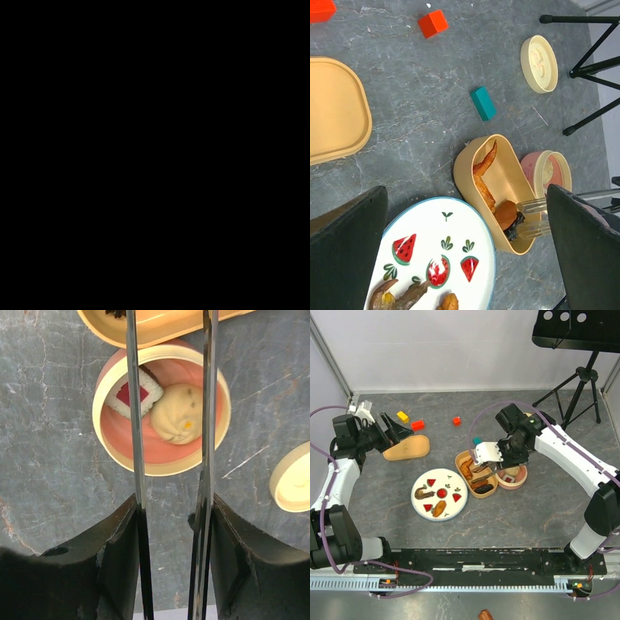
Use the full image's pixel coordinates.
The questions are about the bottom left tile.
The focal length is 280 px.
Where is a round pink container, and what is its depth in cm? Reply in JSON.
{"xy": [118, 449], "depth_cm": 25.4}
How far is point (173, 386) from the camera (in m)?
0.25
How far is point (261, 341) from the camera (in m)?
0.26
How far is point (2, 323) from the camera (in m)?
0.21
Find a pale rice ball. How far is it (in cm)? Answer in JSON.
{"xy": [180, 413], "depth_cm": 24.6}
